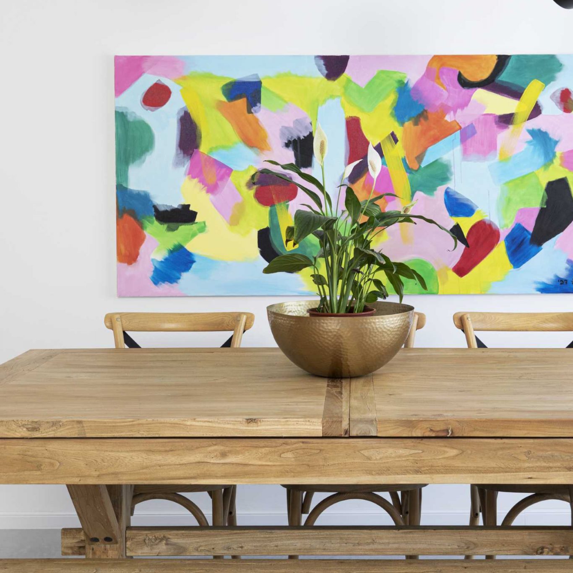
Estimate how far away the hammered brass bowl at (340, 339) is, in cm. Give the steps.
Endpoints: (267, 315), (413, 318)
True span ≈ 37.8 cm
Span in the image = √((413 - 267)² + (318 - 315)²) = 146 px
Focal length ≈ 790 px
Depth = focal length × true span / span in the image = 790 × 37.8 / 146 = 204.5 cm
